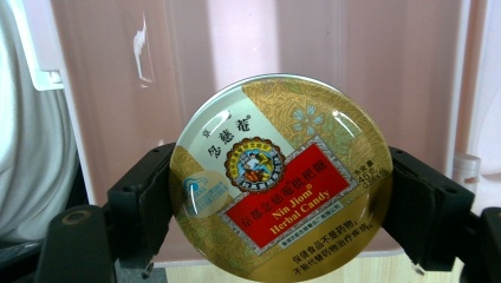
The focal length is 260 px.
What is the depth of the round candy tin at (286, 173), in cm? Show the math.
Real span ≈ 6.1 cm
Endpoints: (204, 256), (355, 105)
Span in pixels = √((355 - 204)² + (256 - 105)²) = 214 px
Distance = focal length × real span / span in pixels = 260 × 6.1 / 214 = 7.4 cm
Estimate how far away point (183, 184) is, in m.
0.07
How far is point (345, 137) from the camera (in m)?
0.07
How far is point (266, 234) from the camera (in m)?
0.07
